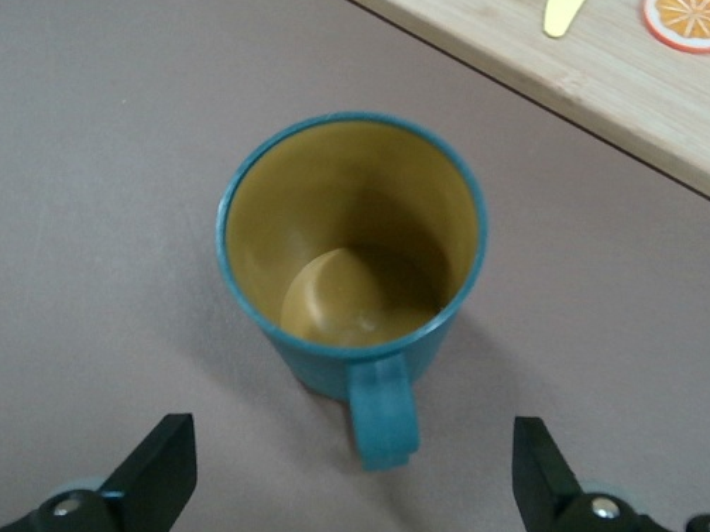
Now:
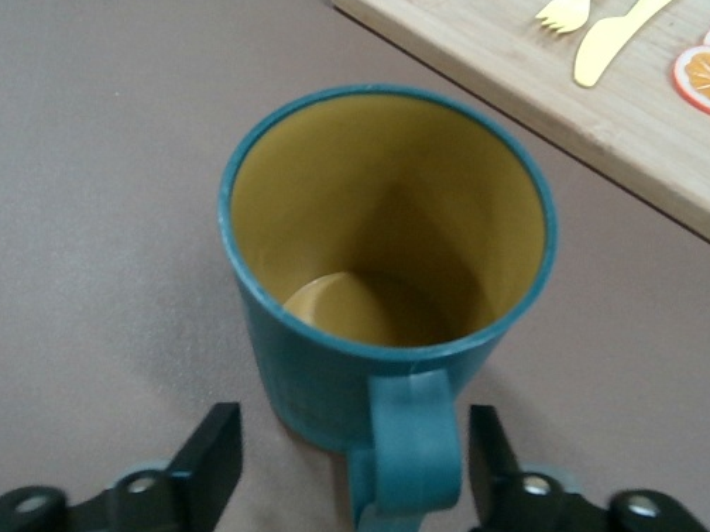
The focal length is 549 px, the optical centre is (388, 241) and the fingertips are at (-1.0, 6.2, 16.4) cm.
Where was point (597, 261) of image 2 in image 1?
[566, 209]
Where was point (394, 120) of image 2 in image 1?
[355, 139]
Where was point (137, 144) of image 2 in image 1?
[150, 148]
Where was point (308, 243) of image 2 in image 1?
[303, 232]
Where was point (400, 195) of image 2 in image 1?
[373, 189]
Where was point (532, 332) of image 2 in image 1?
[507, 280]
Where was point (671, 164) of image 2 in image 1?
[636, 109]
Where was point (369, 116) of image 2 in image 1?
[333, 138]
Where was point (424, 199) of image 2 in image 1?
[393, 192]
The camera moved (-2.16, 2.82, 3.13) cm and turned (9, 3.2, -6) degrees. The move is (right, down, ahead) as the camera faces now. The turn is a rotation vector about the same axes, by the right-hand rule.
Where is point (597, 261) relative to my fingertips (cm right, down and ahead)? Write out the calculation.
Match in image 1: (566, 209)
Lens distortion: small
Without the rotation = (566, 209) rotated by (-9, -3.2, 6) degrees = (531, 312)
Shift in x = 531 - 597 = -66 px
Pixels from centre = 531 - 388 = 143 px
Depth = (focal length * move right - pixels from centre * move ahead) / shift = (549 * (-2.16) - 143 * 3.13) / (-66) = (-1185.84 - 447.59) / (-66) = -1633.43 / (-66) = 24.7 cm
Right of the camera = (x - centre x) * depth / focal length = (597 - 388) * 24.7 / 549 = 9.4 cm
Down from the camera = (y - centre y) * depth / focal length = (261 - 241) * 24.7 / 549 = 0.9 cm
Offset = (right, down, depth) - fingertips = (9.4, 0.9, 24.7) - (-1.0, 6.2, 16.4) = (10.4, -5.3, 8.3) cm
Would closing now pinch that exact spot? no
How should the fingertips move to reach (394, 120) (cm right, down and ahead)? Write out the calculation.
Match in image 1: (355, 139)
Lens distortion: small
Without the rotation = (355, 139) rotated by (-9, -3.2, 6) degrees = (331, 222)
Shift in y = 222 - 120 = 102 px
Pixels from centre = 222 - 241 = -19 px
Depth = (focal length * move down - pixels from centre * move ahead) / shift = (549 * 2.82 - (-19) * 3.13) / 102 = (1548.18 - (-59.47)) / 102 = 1607.65 / 102 = 15.8 cm
Right of the camera = (x - centre x) * depth / focal length = (394 - 388) * 15.8 / 549 = 0.2 cm
Down from the camera = (y - centre y) * depth / focal length = (120 - 241) * 15.8 / 549 = -3.5 cm
Offset = (right, down, depth) - fingertips = (0.2, -3.5, 15.8) - (-1.0, 6.2, 16.4) = (1.2, -9.7, -0.6) cm
Would closing now pinch that exact spot? no
